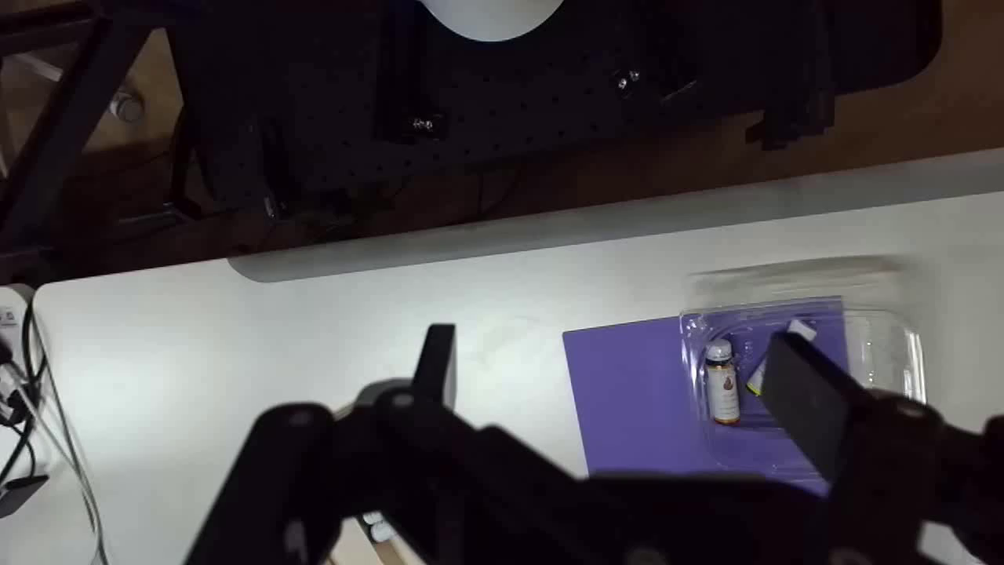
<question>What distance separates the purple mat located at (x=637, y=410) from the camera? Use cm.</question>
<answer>59.7cm</answer>
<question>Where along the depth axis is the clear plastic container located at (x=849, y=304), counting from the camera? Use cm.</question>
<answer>53.2cm</answer>
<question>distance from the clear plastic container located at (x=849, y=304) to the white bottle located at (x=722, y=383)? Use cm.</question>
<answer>13.5cm</answer>
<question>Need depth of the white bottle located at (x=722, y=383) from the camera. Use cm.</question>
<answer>56.1cm</answer>
